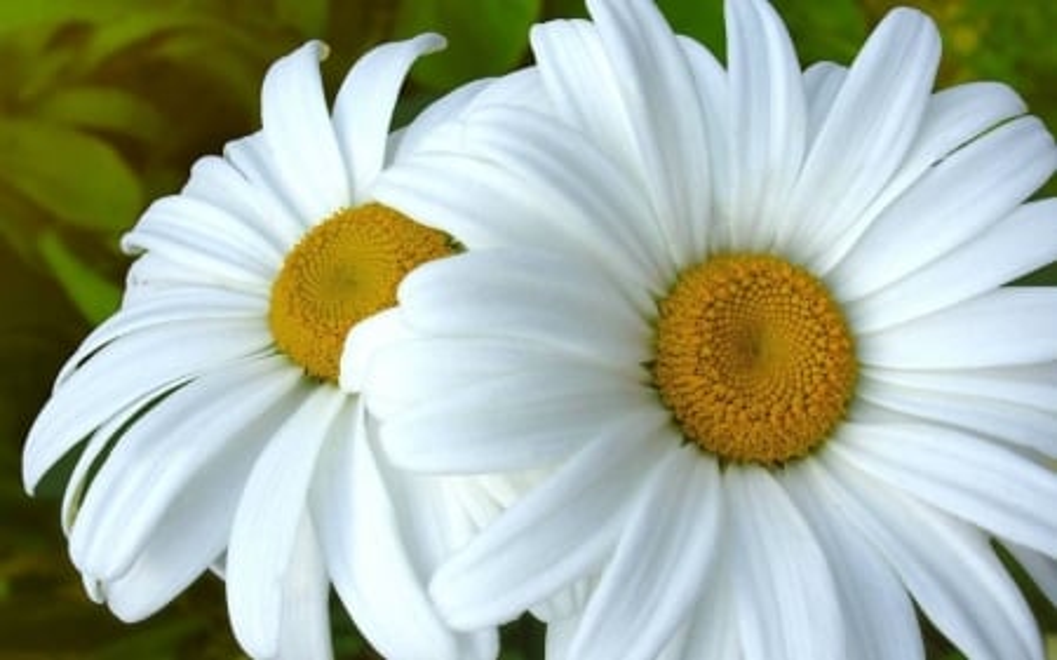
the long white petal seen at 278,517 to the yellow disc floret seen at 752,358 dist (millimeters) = 54
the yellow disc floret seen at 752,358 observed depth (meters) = 0.232
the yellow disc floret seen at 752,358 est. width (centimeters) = 2.1
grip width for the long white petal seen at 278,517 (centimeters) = 0.9
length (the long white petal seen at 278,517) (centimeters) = 2.8
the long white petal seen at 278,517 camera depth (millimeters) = 224
